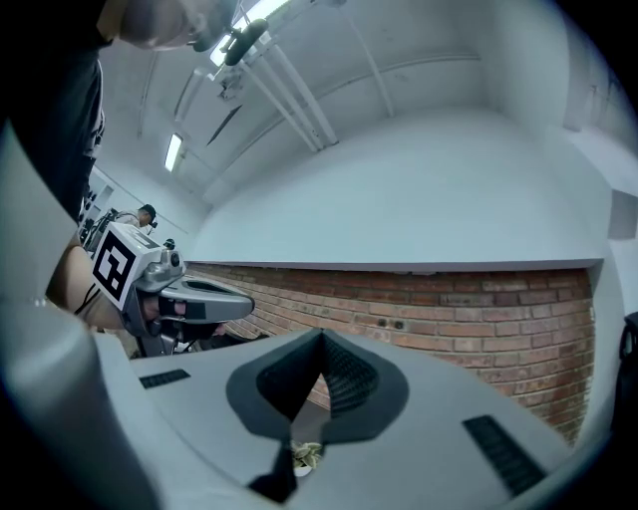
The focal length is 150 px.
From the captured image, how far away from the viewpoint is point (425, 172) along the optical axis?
0.66 metres

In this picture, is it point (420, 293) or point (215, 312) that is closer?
point (215, 312)

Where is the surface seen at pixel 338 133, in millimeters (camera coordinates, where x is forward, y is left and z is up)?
(1476, -198, 1416)

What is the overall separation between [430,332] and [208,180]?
435.9 cm

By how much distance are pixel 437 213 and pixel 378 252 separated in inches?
12.42

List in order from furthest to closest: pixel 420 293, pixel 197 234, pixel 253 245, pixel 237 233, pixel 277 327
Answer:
pixel 197 234 → pixel 237 233 → pixel 253 245 → pixel 277 327 → pixel 420 293

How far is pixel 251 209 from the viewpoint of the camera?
1636 millimetres

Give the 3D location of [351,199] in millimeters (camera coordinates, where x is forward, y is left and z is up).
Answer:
(848, -176, 326)

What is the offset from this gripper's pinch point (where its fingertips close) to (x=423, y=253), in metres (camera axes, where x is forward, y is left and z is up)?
(0.404, -0.393, 0.059)

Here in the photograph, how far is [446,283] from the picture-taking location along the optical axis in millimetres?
520

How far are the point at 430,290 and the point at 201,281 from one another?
0.73 meters

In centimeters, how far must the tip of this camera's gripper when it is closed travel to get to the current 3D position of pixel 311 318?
72.5

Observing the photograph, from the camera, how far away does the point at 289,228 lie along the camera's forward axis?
102.5 centimetres

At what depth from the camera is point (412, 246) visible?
54.4 centimetres

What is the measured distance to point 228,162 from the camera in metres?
2.29

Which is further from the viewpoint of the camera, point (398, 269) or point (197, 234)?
point (197, 234)

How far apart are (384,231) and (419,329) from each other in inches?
17.21

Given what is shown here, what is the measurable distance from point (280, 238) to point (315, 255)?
371 millimetres

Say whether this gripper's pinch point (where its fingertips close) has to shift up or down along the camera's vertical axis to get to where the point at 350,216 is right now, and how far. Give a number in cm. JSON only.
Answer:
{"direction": "up", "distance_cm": 26.0}

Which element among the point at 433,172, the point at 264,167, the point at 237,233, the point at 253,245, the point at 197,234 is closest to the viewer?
the point at 433,172

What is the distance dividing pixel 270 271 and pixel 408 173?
1132 millimetres

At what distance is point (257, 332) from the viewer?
0.92 meters

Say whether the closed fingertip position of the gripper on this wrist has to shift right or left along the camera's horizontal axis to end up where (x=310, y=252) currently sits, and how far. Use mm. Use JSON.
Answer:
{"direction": "left", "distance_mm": 52}

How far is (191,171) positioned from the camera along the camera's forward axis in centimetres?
260.7

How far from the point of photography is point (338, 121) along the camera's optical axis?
136.8cm

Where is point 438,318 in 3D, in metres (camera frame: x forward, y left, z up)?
(0.482, -0.460, -0.249)
